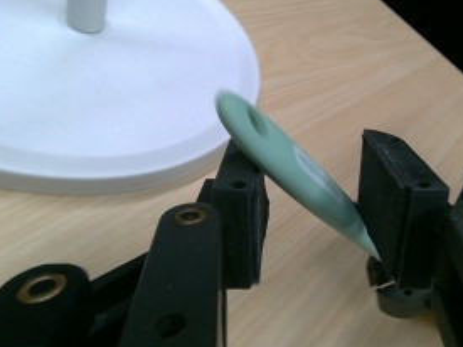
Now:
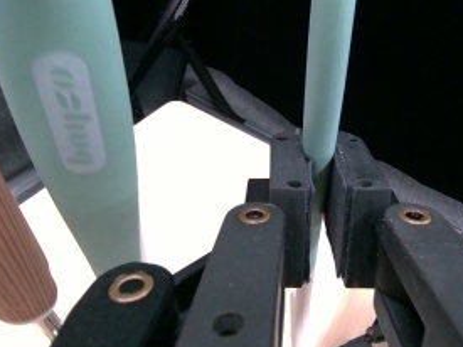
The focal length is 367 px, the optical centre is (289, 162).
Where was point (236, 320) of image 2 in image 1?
on the gripper
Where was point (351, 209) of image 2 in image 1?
on the gripper
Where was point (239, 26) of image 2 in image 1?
out of view
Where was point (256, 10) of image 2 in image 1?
out of view
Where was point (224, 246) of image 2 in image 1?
on the gripper
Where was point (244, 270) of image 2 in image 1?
on the gripper
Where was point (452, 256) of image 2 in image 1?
on the gripper
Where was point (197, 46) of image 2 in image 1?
out of view
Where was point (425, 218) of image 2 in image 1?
on the gripper
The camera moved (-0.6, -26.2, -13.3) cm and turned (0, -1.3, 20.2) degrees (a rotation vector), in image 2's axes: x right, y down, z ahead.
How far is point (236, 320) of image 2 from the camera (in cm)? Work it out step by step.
In image 1: it moves with the camera, so can't triangulate
Depth ≈ 5.3 cm
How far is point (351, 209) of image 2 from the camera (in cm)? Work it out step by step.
In image 1: it moves with the camera, so can't triangulate
Depth ≈ 8.5 cm
